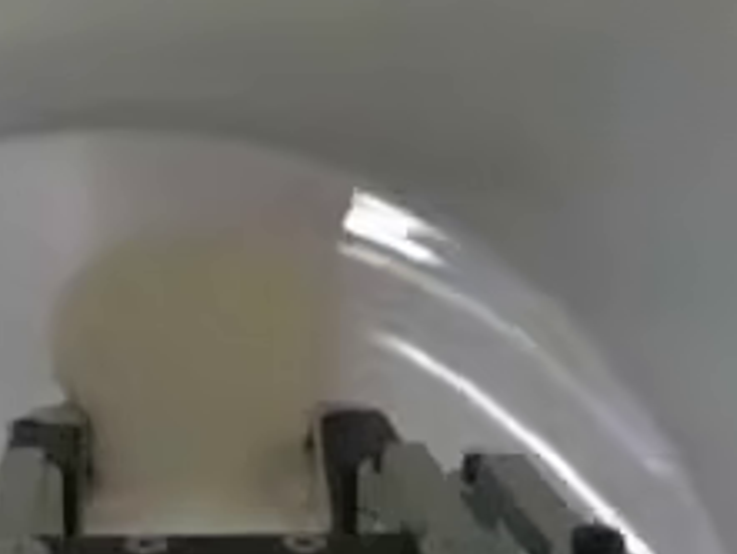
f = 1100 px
viewer distance to point (x=681, y=518):
298 millimetres
3D distance between point (x=138, y=81) and point (x=18, y=285):
61 millimetres
point (x=435, y=315) to point (x=678, y=325) dist:
73 millimetres
point-to-point distance point (x=575, y=131)–point (x=681, y=518):
100 millimetres
